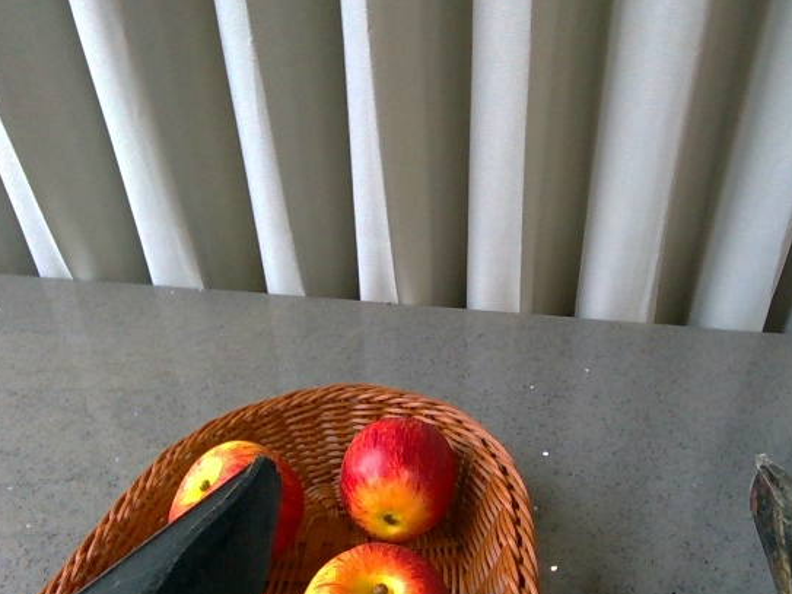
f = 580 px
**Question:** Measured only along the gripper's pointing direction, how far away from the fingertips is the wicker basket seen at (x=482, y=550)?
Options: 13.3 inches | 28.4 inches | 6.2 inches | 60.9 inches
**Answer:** 6.2 inches

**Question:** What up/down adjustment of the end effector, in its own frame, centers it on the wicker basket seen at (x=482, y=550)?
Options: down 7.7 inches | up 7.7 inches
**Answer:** down 7.7 inches

